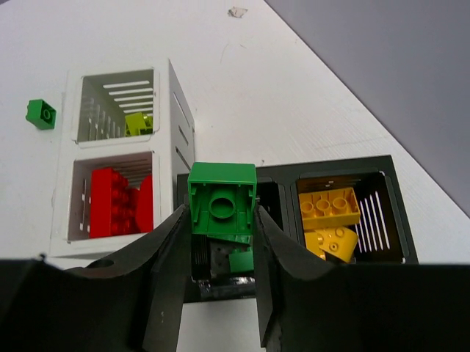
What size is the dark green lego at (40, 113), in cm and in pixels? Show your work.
Real size ≈ 4.0 cm
Edges: (39, 128), (42, 100)
Apparent size = √((42 − 39)² + (128 − 100)²) = 28 px
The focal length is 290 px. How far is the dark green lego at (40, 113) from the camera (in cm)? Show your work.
Depth = focal length × real size / apparent size = 290 × 4.0 / 28 = 41.4 cm
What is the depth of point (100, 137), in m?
0.315
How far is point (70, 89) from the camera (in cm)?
28.6
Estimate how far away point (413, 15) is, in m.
0.276
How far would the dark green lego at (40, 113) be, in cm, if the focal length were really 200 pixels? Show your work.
Depth = focal length × real size / apparent size = 200 × 4.0 / 28 = 28.6 cm
